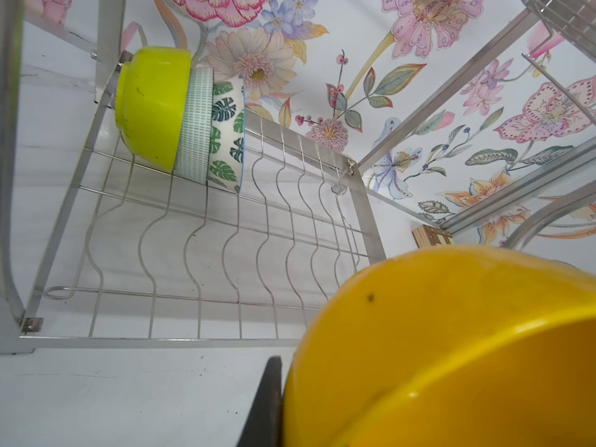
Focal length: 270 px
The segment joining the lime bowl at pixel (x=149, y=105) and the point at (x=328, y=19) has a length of 12 in.
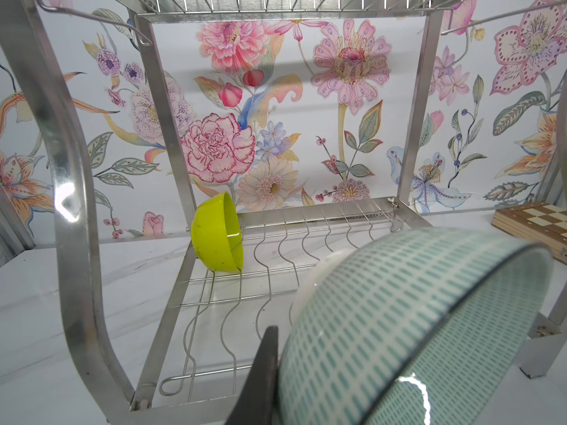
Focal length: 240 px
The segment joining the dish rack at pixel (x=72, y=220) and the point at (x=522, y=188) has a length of 32 in.
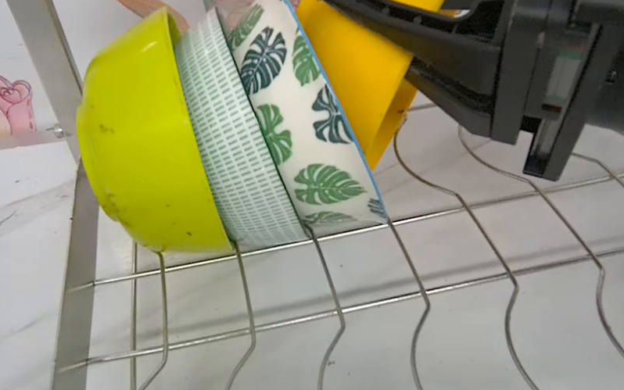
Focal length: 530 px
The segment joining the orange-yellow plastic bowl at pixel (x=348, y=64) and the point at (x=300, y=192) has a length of 2 in.
